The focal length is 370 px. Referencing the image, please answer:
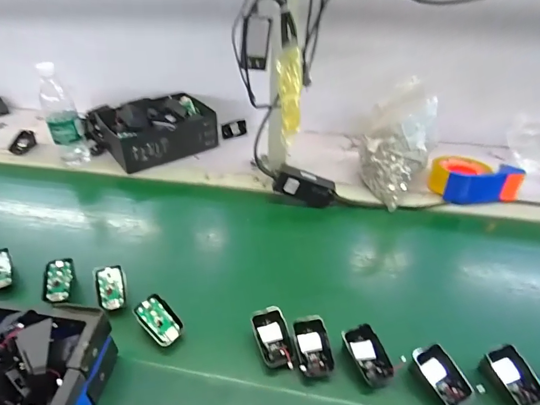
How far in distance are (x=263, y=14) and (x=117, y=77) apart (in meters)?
0.65

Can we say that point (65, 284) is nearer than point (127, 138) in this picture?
Yes

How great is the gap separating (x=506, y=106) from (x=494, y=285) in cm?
41.4

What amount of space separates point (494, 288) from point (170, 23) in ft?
3.39

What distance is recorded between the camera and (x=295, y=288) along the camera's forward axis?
100.9 cm

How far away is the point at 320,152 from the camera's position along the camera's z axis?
3.017ft

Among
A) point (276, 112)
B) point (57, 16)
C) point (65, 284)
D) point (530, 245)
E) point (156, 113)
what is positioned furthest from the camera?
point (57, 16)

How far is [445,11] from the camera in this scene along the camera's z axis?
3.050 feet

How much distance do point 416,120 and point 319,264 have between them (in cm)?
45.3

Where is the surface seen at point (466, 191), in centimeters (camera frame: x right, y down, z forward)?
(38.3, -2.1, 76.5)

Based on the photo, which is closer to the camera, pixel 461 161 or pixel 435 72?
pixel 461 161

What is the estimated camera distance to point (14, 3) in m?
0.98

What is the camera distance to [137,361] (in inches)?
19.31

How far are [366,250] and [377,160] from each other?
259 mm

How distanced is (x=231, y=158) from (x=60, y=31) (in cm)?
64.8

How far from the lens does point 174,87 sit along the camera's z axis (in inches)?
42.39

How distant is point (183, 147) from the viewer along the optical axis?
860 mm

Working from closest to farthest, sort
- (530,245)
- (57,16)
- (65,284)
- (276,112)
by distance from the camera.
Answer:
(65,284)
(276,112)
(530,245)
(57,16)

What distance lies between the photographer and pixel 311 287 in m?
1.00

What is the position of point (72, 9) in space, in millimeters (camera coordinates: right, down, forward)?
(-544, -532, 969)

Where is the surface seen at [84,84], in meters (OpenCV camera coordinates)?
(-0.548, -0.349, 1.045)

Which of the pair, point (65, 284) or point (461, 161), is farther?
point (461, 161)

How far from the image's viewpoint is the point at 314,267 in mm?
977
